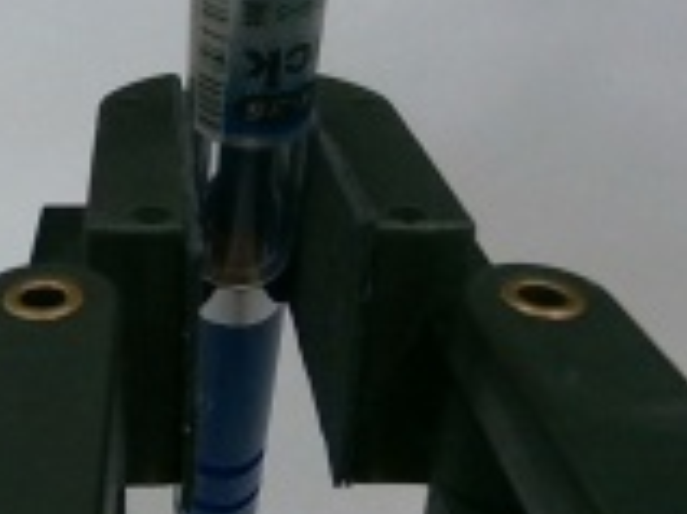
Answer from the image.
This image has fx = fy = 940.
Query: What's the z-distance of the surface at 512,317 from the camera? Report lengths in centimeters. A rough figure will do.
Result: I'd estimate 8 centimeters.
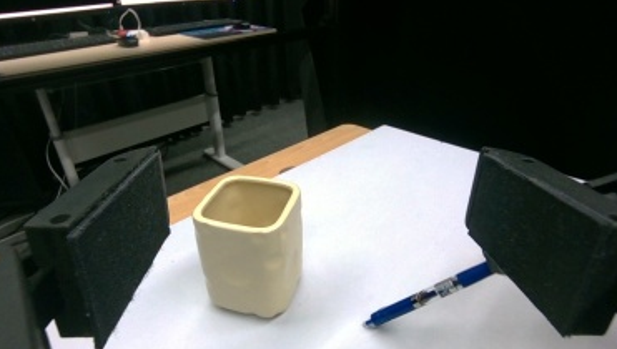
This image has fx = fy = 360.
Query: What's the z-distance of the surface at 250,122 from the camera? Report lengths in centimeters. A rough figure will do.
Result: I'd estimate 260 centimeters.
